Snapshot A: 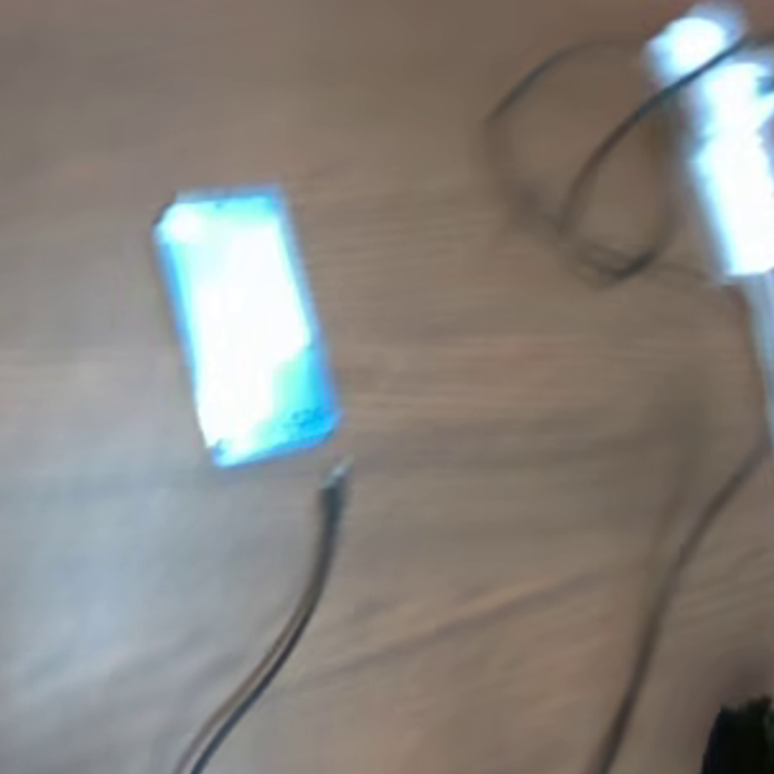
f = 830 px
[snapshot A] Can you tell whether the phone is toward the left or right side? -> Left
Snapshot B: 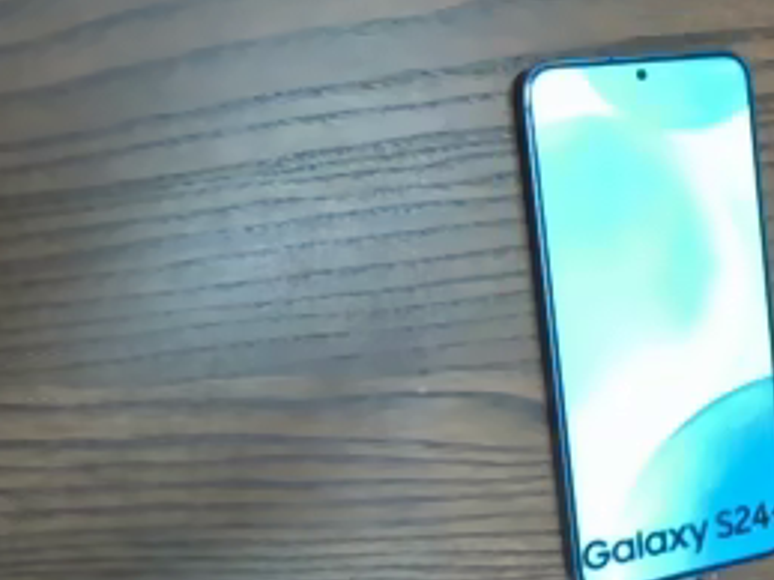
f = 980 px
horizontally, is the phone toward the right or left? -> Right
